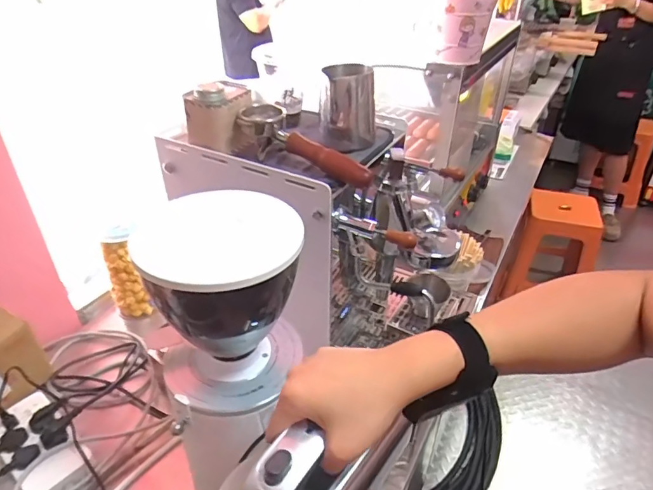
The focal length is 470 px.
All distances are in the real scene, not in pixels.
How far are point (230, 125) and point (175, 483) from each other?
1.724 feet

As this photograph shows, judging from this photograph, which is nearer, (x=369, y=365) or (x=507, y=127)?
(x=369, y=365)

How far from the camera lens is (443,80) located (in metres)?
0.879

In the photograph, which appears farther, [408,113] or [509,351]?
[408,113]

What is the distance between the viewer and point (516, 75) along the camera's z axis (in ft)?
6.579

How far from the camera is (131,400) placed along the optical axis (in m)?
0.803

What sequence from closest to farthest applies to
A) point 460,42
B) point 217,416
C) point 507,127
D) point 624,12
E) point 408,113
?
point 217,416, point 460,42, point 408,113, point 507,127, point 624,12

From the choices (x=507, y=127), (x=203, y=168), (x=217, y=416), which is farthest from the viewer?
(x=507, y=127)

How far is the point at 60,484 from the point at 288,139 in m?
0.581

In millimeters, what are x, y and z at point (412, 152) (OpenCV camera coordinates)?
(222, -240, 1218)

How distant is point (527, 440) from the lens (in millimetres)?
1557

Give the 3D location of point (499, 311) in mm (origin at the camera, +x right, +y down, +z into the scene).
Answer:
(142, 55, 385)

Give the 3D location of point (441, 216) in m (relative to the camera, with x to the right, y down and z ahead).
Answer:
(0.167, -0.041, 0.679)

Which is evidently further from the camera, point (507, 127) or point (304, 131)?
point (507, 127)

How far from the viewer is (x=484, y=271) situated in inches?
42.91

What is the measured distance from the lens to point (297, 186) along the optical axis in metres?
0.616

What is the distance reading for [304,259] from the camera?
701 millimetres

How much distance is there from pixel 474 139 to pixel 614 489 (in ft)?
3.765

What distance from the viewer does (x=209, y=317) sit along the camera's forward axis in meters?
0.470

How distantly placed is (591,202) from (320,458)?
6.403ft

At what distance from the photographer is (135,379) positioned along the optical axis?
84.4 centimetres

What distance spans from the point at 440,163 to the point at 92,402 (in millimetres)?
1012

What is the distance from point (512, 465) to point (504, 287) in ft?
2.654
